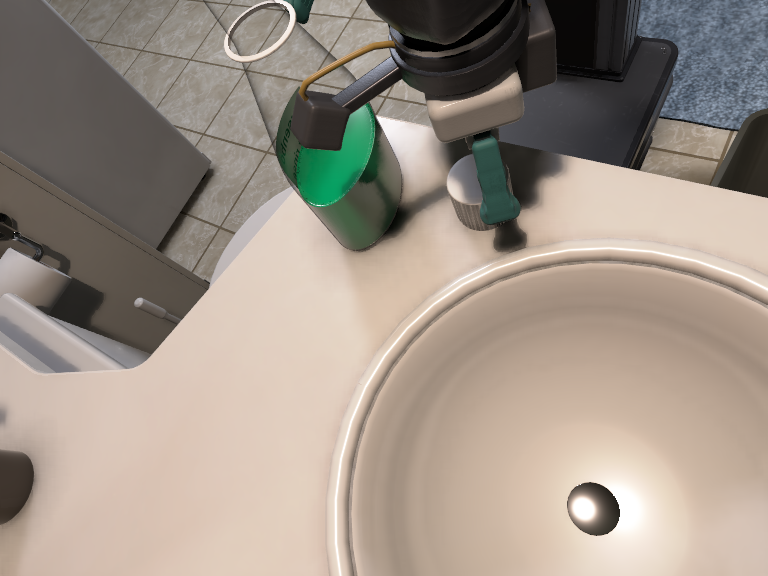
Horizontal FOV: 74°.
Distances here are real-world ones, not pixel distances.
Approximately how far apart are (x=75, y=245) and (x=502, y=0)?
1.066m

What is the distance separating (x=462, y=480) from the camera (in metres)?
0.435

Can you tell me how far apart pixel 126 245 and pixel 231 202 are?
59.4cm

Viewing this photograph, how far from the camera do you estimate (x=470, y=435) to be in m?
0.444

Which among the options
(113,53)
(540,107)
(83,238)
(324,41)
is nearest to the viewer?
(83,238)

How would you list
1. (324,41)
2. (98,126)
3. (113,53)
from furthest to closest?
(113,53) > (324,41) > (98,126)

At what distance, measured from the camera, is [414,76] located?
0.248 metres

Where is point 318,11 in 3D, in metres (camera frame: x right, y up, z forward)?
(-0.249, 1.053, 1.937)

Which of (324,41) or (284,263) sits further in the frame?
(324,41)

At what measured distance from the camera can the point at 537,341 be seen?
43.1 centimetres

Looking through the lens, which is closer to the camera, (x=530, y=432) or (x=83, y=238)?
(x=530, y=432)

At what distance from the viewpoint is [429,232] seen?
0.415 metres

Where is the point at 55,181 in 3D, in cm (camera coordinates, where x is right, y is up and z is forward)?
(-86.9, 28.2, 134.6)

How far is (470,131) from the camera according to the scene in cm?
27.0

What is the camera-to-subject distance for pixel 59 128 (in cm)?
131.1

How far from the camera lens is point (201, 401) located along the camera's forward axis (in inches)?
16.64

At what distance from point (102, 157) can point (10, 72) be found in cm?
29.0

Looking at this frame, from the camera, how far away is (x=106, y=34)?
237.8 centimetres

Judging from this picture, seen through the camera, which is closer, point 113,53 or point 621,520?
point 621,520

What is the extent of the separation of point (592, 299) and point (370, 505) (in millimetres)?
227

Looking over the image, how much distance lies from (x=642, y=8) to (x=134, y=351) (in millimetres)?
1597

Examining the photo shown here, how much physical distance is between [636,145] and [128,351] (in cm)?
104.7

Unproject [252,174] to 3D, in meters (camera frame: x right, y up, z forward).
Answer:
(-0.443, 0.383, 1.714)
